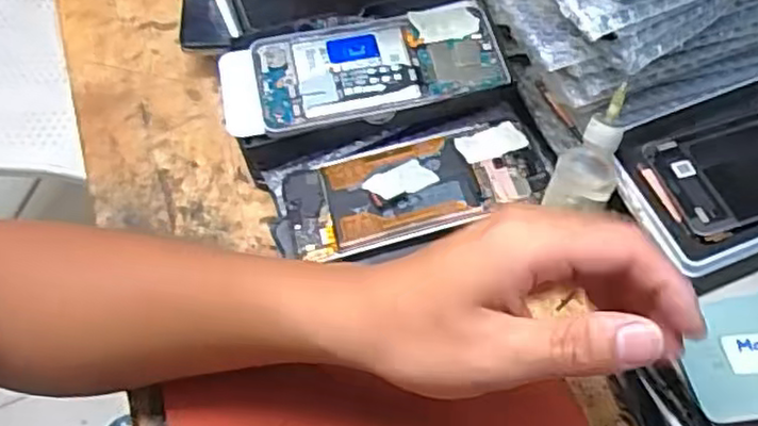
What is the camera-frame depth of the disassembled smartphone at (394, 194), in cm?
43.9
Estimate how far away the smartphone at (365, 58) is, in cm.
47.1
